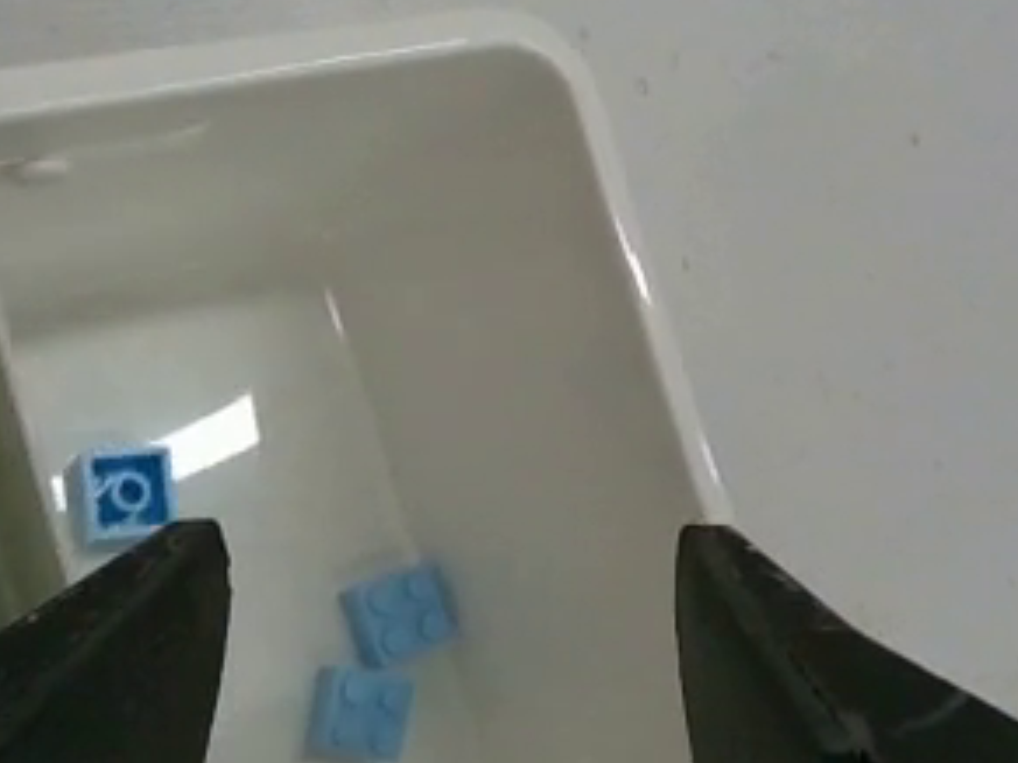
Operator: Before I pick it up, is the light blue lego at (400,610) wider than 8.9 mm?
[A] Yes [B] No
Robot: A
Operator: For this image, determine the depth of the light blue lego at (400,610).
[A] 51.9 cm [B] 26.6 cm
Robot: B
